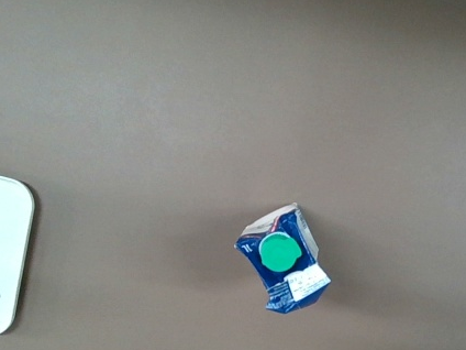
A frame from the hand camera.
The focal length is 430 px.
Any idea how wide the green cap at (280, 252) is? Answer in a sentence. It's about 3.5 centimeters across.
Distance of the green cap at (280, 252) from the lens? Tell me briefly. Close to 37.4 centimeters.
